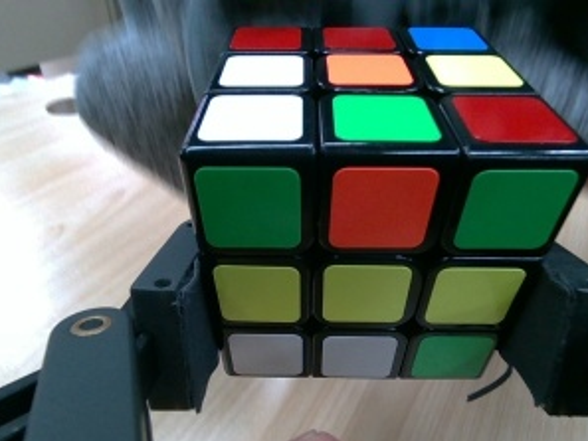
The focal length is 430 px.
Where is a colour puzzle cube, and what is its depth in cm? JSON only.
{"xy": [387, 165], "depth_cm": 6.6}
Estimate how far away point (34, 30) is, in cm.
145.0
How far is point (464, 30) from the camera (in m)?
0.095
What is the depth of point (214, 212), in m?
0.072
